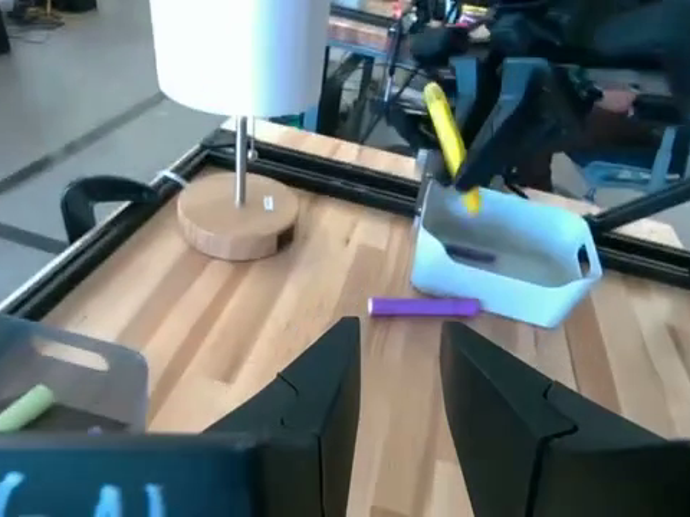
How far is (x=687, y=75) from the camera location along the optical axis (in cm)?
19.0

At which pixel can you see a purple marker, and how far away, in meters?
(424, 305), 0.486 meters

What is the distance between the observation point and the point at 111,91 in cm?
279.0

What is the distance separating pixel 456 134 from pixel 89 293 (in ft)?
1.224

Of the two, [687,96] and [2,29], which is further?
[2,29]

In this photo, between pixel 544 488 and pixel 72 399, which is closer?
pixel 544 488

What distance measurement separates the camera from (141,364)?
0.306 meters

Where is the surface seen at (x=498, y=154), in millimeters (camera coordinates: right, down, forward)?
(83, -57, 250)

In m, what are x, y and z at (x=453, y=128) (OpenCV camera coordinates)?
(0.063, -0.075, 0.268)

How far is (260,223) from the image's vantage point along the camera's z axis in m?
0.526

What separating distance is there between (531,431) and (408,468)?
0.329m

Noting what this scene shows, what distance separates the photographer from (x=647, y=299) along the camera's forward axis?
0.576m

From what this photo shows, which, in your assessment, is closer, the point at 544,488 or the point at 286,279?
the point at 544,488

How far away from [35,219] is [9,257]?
0.761 feet

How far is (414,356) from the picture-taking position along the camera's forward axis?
448 millimetres

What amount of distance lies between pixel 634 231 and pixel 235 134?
632 millimetres

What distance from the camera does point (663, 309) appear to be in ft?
1.851

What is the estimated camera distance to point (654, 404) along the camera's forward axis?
0.442 meters
